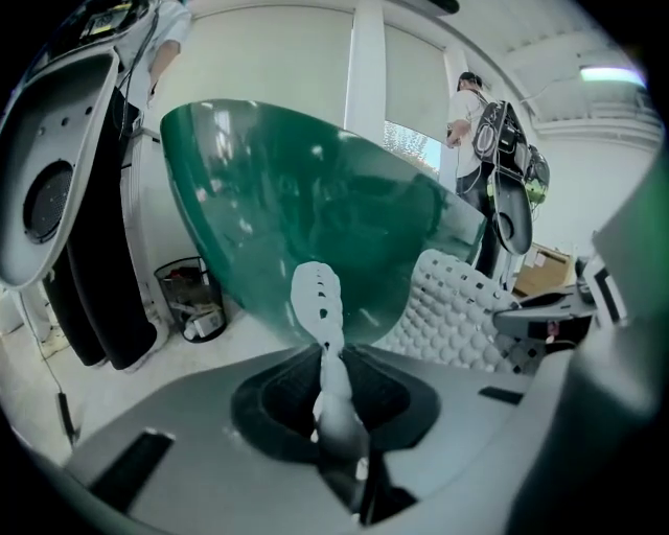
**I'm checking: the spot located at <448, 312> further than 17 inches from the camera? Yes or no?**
no

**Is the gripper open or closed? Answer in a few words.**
It looks closed.

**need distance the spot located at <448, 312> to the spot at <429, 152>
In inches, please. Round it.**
61 inches

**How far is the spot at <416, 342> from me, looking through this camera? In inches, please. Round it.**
10 inches or so.

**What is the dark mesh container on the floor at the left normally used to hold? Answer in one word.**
Trash

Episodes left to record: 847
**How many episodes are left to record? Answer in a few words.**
847 episodes

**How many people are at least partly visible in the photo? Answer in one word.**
Two

